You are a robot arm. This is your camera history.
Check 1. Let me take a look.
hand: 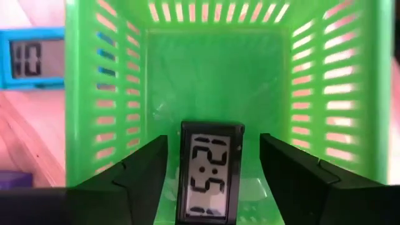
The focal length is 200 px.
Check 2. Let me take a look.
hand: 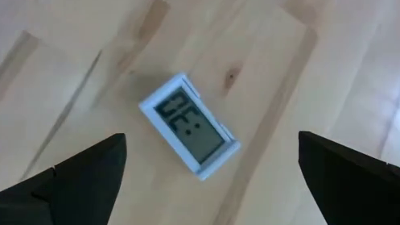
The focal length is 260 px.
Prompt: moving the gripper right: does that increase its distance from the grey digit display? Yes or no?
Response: Yes.

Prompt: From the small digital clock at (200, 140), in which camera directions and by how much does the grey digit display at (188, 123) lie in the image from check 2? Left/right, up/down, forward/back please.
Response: Left 0.008 m, up 0.010 m, back 0.001 m.

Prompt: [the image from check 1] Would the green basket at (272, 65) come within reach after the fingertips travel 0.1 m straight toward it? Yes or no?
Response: Yes.

